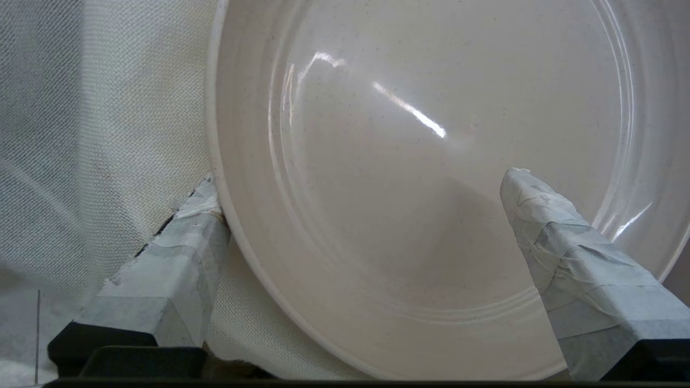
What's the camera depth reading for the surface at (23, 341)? 50.7 centimeters
